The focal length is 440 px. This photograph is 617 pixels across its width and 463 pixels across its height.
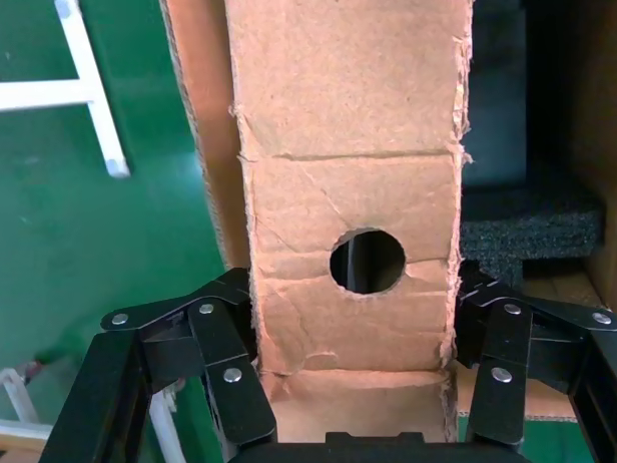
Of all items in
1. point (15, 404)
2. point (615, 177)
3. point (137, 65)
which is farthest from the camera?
point (15, 404)

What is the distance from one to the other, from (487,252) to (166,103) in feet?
3.366

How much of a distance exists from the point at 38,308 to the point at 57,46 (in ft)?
3.351

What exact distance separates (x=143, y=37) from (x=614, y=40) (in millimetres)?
1082

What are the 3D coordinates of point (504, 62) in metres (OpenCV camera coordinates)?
(0.184, -0.159, 0.407)

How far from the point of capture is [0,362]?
1902mm

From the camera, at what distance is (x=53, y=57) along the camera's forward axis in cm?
118.9

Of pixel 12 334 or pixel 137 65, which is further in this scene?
pixel 12 334

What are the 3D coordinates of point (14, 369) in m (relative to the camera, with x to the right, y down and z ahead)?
(-1.239, 0.582, 1.832)

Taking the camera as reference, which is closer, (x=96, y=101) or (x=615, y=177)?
(x=615, y=177)

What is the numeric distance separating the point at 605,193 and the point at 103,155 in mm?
1294

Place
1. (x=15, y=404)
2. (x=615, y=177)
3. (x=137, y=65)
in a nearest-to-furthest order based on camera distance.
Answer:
(x=615, y=177) < (x=137, y=65) < (x=15, y=404)

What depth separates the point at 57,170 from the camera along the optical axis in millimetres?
1379

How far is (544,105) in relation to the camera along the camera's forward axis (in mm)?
467

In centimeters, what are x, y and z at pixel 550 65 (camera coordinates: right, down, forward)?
(24.6, -16.9, 43.9)

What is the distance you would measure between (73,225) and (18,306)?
540mm

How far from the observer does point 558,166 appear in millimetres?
453

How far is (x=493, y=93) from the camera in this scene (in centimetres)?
42.0

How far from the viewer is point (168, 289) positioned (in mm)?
1472

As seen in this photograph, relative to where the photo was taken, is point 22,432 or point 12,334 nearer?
point 22,432

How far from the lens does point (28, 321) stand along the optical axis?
68.57 inches

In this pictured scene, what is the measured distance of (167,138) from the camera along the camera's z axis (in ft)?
4.000

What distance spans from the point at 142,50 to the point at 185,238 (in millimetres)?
537
